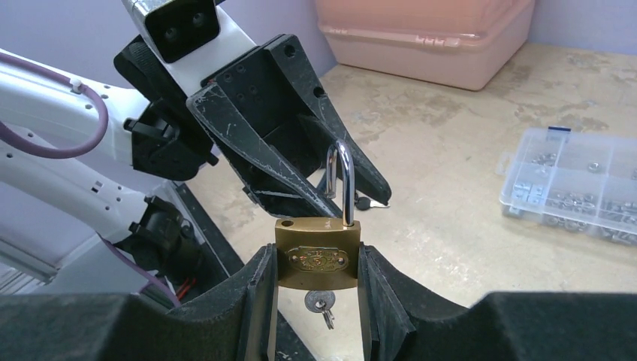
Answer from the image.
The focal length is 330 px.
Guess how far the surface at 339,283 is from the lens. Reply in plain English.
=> Seen from the camera, the surface at 339,283 lies at a depth of 0.146m.
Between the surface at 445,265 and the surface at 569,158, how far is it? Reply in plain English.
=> From the surface at 569,158 to the surface at 445,265 it is 0.209m.
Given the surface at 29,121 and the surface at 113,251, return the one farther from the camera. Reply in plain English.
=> Between the surface at 113,251 and the surface at 29,121, the one that lies farther from the camera is the surface at 113,251.
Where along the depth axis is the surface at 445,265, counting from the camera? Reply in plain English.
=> In camera coordinates, the surface at 445,265 has a depth of 0.420m.
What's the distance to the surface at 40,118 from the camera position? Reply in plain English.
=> The image puts the surface at 40,118 at a depth of 0.297m.
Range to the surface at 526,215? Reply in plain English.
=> Along the camera's viewing axis, the surface at 526,215 is 0.417m out.
